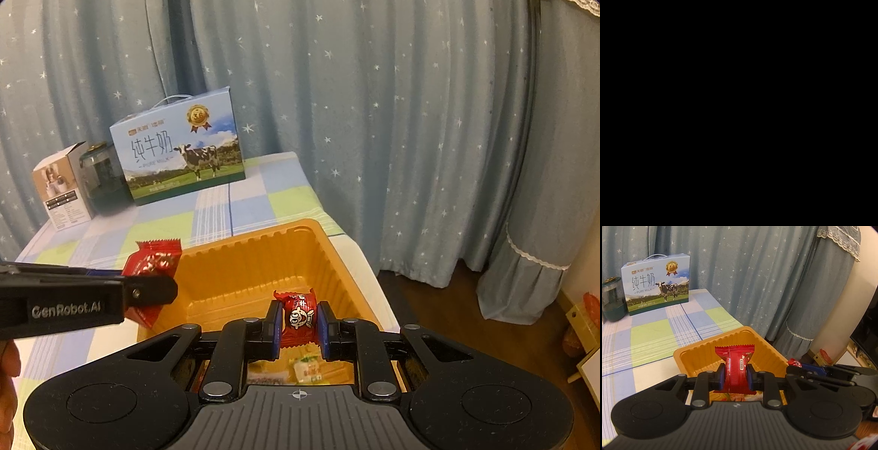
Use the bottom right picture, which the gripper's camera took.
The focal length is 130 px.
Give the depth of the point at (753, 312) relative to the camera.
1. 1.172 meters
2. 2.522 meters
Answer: 1. 1.172 meters
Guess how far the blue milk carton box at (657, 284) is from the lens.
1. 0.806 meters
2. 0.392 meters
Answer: 2. 0.392 meters
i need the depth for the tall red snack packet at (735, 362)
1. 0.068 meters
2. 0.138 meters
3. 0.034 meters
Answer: 2. 0.138 meters
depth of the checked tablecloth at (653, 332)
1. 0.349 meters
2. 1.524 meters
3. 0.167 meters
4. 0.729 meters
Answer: 1. 0.349 meters
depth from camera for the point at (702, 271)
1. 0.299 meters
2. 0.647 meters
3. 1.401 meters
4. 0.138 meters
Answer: 2. 0.647 meters
